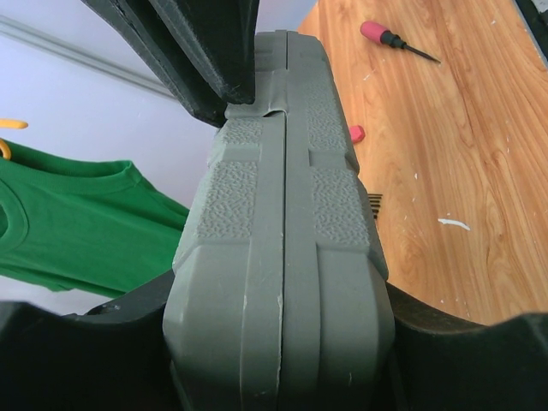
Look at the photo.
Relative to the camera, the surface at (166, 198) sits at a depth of 50.0 centimetres.
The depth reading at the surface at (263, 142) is 9.8 centimetres.
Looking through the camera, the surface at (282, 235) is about 7.5 centimetres away.
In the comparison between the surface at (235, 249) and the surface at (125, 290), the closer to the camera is the surface at (235, 249).
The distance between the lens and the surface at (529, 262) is 25.2 centimetres.
